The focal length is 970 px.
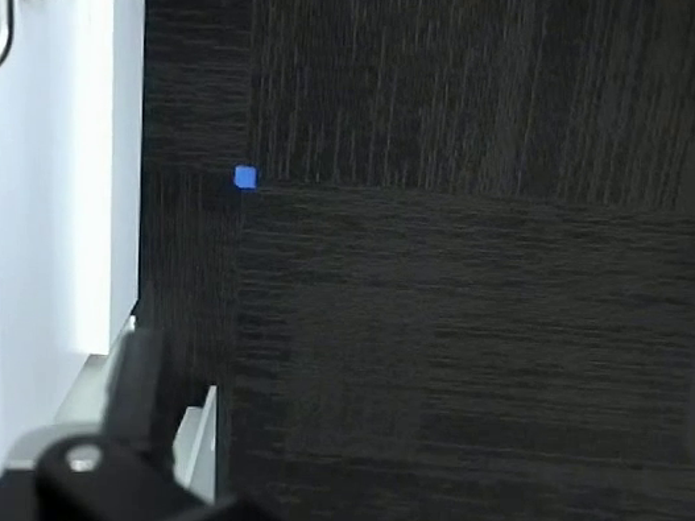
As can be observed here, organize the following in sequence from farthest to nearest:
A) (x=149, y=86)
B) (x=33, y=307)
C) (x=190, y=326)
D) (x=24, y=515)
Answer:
(x=190, y=326) > (x=149, y=86) > (x=33, y=307) > (x=24, y=515)

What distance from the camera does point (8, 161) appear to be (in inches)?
21.12

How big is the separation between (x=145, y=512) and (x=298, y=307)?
1.000 m

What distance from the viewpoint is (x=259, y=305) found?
109.9 centimetres

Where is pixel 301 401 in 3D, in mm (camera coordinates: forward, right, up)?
(1138, -56, -167)

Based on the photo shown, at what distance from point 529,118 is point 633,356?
0.302 meters

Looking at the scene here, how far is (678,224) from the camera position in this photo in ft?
3.554

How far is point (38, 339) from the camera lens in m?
0.643

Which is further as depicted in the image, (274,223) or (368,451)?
(368,451)

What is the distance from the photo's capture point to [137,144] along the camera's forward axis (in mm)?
905

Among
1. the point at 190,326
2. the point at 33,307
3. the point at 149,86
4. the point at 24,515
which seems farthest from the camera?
the point at 190,326

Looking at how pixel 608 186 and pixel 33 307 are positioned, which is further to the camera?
pixel 608 186

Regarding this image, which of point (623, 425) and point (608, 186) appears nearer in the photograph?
point (608, 186)

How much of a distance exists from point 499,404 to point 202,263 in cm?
38.1

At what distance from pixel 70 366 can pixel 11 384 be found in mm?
191

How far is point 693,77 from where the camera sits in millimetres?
1036

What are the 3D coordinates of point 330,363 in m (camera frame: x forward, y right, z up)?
(1.123, -0.022, -0.120)

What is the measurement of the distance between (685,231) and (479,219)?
220mm

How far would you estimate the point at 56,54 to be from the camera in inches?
25.03

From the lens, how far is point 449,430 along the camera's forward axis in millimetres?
1151

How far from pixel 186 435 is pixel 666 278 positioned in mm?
561

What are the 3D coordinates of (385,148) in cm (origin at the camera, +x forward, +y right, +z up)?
(105.0, 3.9, 12.0)

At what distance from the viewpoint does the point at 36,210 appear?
2.014 ft
